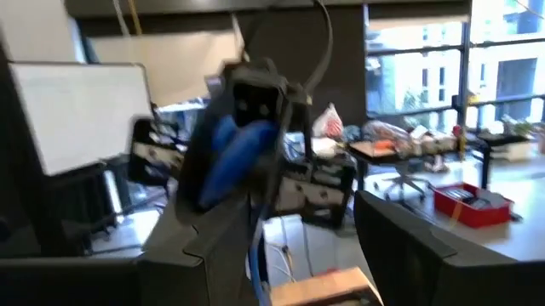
In the actual world, the surface at (331, 65) is how far from the surface at (375, 53)?
a: 0.16 m
b: 0.69 m
c: 0.42 m
d: 0.26 m
b
What is the depth separation between the surface at (53, 59) and the surface at (331, 65), the farther of the two?
a: 0.77 m
b: 0.11 m
c: 0.21 m
d: 0.40 m
a
What's the camera depth reading for the surface at (494, 48)?
a: 3.85 m
b: 10.68 m
c: 17.77 m
d: 6.42 m
a
Is the surface at (97, 92) less than 6 m out from the lens?
a: No
b: Yes
b
Give me the direct distance from the surface at (97, 92) to the surface at (20, 158).
a: 2.43 m
b: 4.00 m
c: 1.47 m
d: 6.59 m
a
